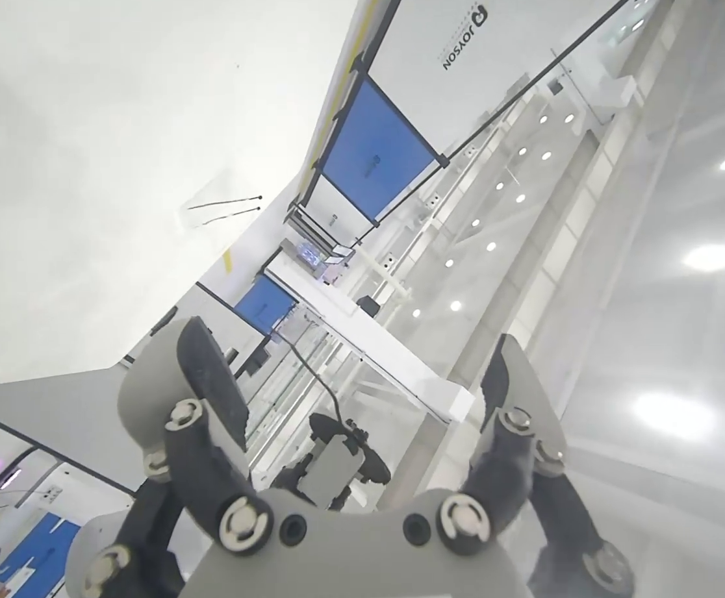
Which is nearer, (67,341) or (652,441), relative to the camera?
(67,341)

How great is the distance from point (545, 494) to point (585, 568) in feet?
0.057

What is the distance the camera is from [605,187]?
13.660 ft

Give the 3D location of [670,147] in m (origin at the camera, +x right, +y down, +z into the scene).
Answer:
(3.735, -1.848, 3.681)

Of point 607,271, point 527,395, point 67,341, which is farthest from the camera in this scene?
point 607,271

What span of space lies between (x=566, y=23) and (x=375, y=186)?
1838 mm

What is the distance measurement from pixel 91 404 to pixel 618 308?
14.298 ft

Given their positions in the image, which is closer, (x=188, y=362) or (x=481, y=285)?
(x=188, y=362)

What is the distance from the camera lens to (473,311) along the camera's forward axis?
13.997 ft

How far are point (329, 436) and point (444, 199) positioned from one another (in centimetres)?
571.9

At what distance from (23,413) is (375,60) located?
2603mm

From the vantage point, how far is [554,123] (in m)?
5.217

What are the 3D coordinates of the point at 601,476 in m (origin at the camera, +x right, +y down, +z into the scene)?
(2.261, 1.672, 2.691)

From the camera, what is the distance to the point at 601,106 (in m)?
4.303

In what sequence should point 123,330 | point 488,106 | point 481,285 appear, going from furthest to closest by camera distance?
point 481,285
point 488,106
point 123,330

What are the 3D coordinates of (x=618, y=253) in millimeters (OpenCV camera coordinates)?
(2998, -530, 3551)

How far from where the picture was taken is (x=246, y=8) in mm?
240

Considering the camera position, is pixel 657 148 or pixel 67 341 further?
pixel 657 148

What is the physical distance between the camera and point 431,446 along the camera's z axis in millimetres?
3532

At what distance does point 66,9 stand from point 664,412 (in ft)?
12.749

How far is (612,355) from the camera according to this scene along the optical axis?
3078 mm

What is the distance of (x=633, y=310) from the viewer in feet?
10.251

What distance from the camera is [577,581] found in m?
0.057
